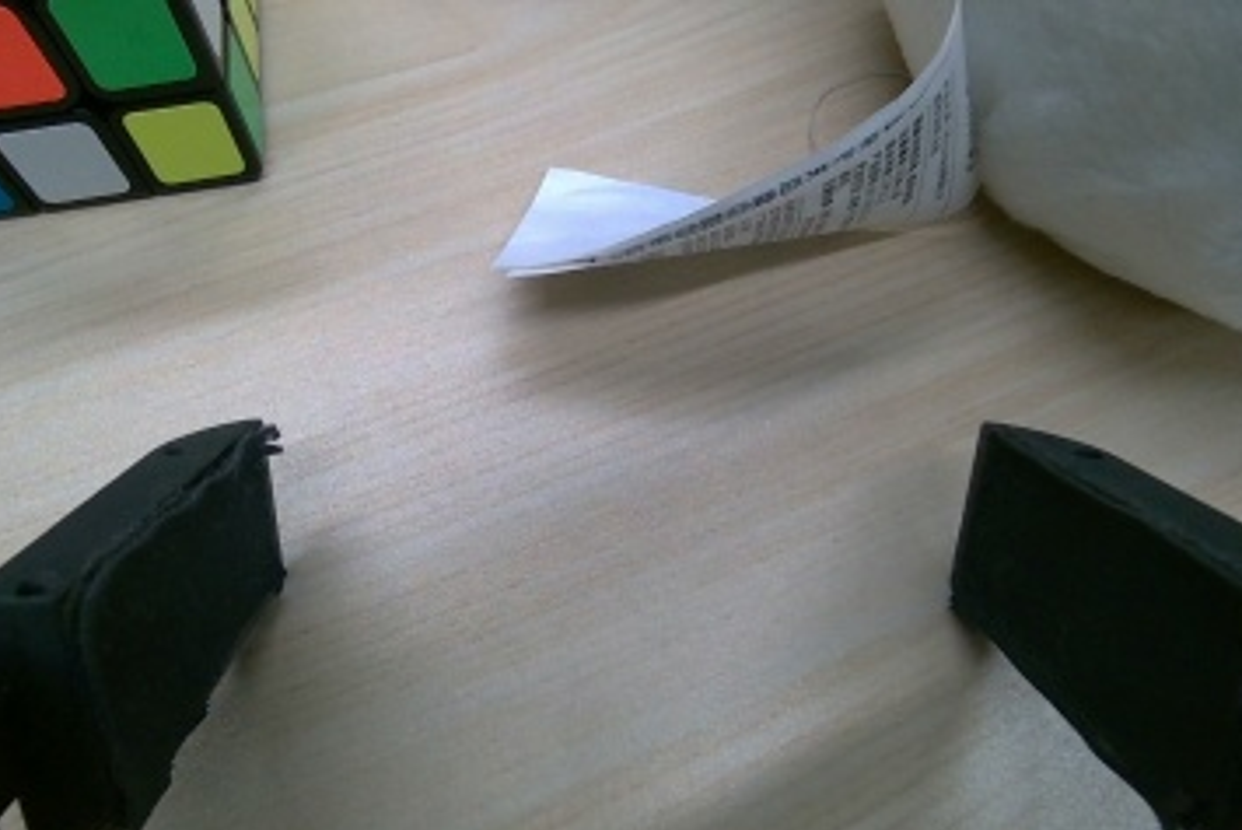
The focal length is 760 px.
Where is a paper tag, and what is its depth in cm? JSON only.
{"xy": [890, 180], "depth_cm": 10.7}
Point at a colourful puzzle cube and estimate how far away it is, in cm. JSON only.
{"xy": [8, 106], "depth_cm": 10.8}
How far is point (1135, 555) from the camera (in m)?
0.067
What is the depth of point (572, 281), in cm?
12.1
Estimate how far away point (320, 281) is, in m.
0.121
